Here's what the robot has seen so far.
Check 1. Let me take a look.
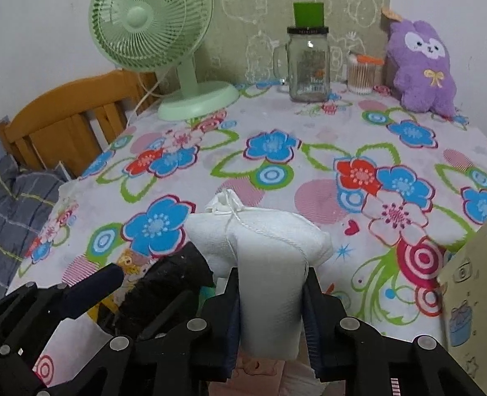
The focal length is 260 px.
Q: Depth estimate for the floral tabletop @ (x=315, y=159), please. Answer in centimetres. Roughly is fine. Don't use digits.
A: Twenty-nine centimetres
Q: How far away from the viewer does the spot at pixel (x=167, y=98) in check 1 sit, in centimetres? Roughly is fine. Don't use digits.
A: Fifty-one centimetres
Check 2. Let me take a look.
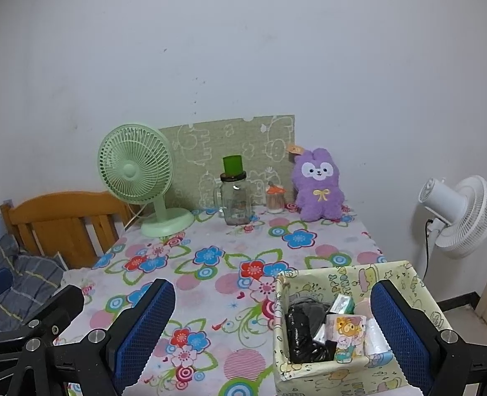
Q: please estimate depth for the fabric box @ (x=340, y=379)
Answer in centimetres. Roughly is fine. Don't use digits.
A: Nineteen centimetres
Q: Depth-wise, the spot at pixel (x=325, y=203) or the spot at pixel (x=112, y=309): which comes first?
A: The spot at pixel (x=112, y=309)
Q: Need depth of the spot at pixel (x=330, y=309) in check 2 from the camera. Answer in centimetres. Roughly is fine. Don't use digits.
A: Twenty-eight centimetres
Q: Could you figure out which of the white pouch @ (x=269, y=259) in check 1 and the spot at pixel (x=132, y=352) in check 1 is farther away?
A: The white pouch @ (x=269, y=259) in check 1
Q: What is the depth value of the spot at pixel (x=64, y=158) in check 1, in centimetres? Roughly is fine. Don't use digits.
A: Seventy-eight centimetres
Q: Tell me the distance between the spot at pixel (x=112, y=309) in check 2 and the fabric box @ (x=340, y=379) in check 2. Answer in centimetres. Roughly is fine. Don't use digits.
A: Forty-two centimetres
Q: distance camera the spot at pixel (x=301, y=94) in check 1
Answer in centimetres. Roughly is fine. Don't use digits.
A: Forty-one centimetres
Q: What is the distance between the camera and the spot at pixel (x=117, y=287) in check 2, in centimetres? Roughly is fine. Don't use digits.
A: Forty-eight centimetres
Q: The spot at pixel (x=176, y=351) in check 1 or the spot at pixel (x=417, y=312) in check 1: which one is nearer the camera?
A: The spot at pixel (x=176, y=351) in check 1
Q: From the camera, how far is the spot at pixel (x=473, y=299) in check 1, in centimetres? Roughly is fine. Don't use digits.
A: Nine centimetres
